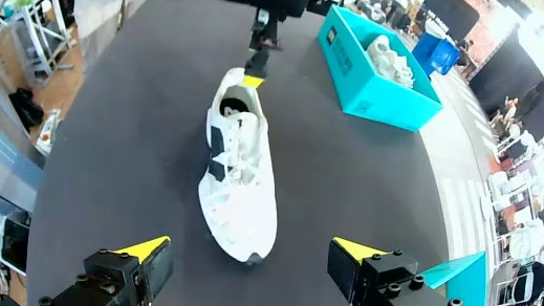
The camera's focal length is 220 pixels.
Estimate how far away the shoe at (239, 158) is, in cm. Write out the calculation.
Physical size ≈ 8.6 cm
Edges: (209, 160), (271, 156)
Apparent size = √((271 − 209)² + (160 − 156)²) = 62 px
Depth = focal length × physical size ÷ apparent size = 220 × 8.6 ÷ 62 = 30.5 cm
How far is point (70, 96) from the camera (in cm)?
116.4
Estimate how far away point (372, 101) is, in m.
0.456
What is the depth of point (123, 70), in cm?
43.0
